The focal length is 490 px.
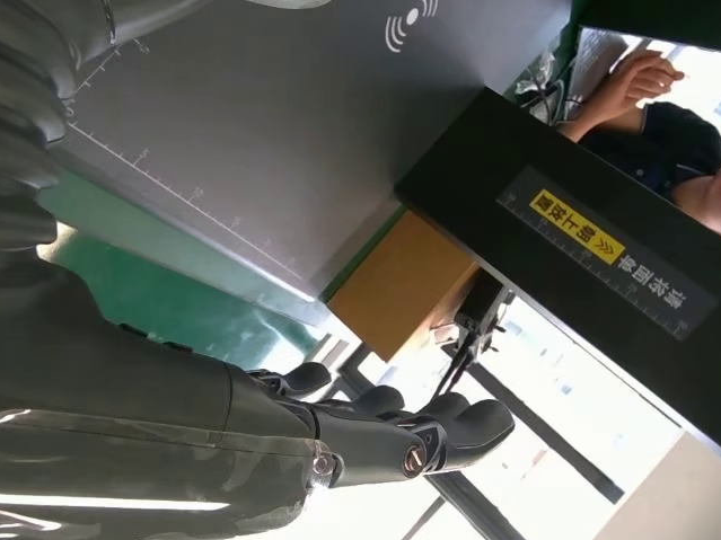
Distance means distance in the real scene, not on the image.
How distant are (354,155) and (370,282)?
0.23 m

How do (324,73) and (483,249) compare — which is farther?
(483,249)

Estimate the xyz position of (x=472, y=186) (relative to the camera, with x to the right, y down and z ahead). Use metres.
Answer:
(0.110, -0.082, 0.472)

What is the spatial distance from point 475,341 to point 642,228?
27.5 cm

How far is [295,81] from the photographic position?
1.019 ft

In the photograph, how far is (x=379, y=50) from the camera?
0.35 metres

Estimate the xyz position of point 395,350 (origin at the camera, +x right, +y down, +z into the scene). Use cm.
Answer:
(4.3, 9.8, 59.4)

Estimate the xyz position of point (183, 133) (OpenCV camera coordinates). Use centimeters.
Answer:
(-9.8, -7.6, 27.6)

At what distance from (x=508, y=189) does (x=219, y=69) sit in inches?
11.54

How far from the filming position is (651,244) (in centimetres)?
40.9

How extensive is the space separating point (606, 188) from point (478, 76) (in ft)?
0.54

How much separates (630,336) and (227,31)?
0.38 m

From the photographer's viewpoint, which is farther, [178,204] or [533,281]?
[533,281]

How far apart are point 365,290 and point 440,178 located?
188 millimetres

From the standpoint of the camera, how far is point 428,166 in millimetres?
490

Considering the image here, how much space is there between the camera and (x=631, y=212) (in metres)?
0.42

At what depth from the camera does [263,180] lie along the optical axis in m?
0.35

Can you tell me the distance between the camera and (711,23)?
0.50 metres

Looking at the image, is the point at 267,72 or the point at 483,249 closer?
the point at 267,72

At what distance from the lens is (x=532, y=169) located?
457mm

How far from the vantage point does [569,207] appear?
0.44 m
